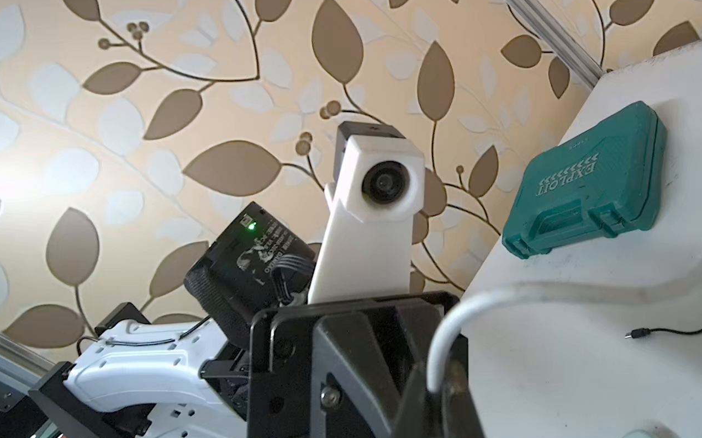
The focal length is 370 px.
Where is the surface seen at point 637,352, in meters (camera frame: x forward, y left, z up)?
(0.329, -0.283, -0.125)

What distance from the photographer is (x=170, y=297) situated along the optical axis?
0.742 metres

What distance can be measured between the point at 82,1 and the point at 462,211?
2.409 feet

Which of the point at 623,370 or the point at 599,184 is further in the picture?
the point at 599,184

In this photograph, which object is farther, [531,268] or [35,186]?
[35,186]

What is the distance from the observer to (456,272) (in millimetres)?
781

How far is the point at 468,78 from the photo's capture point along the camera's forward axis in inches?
28.66

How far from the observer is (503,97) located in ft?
2.423

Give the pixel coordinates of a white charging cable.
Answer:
(580, 289)

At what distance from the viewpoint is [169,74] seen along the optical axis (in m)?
0.689

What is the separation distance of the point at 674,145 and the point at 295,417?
0.533 m

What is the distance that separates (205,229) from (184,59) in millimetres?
277

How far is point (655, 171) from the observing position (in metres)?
0.393

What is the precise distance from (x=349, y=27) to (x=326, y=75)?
0.098m

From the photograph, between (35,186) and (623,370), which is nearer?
(623,370)

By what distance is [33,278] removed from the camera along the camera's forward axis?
722 mm

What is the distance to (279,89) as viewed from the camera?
2.324 ft

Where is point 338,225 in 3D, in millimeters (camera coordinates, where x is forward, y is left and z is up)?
(187, 4, -2)
